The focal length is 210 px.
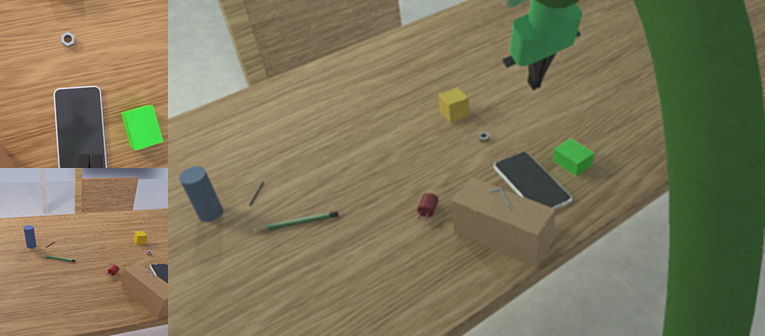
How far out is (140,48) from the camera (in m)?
0.332

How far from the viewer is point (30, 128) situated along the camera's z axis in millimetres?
316

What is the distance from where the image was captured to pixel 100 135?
0.309m

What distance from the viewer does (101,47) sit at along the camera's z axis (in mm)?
331

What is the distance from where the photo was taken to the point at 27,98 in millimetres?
320

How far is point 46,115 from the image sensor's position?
318 mm

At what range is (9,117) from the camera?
0.317 m

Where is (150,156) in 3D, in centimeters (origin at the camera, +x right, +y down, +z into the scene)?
(10.6, 11.4, 31.6)

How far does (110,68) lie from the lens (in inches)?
12.91

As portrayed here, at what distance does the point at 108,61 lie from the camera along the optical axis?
1.078 ft
